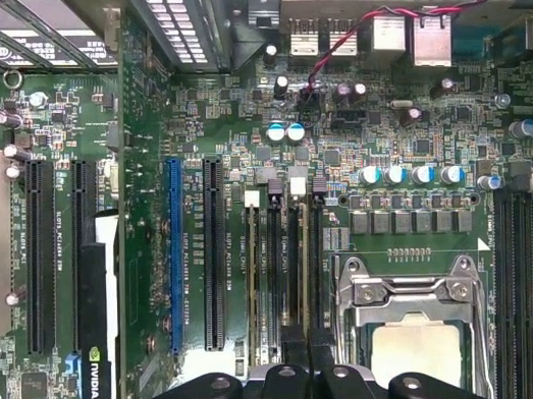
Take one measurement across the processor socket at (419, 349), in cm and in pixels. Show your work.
Physical span: about 4.3 cm
Opposite edges: (372, 351), (459, 349)
Apparent span = sqrt((459 - 372)^2 + (351 - 349)^2) = 87 px
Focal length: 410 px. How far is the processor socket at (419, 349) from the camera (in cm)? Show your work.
Distance = focal length * physical span / apparent span = 410 * 4.3 / 87 = 20.3 cm
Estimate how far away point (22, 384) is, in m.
0.190
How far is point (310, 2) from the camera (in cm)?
16.6
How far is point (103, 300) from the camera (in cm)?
12.5
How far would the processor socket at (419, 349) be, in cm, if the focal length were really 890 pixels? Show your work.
Distance = focal length * physical span / apparent span = 890 * 4.3 / 87 = 44.0 cm
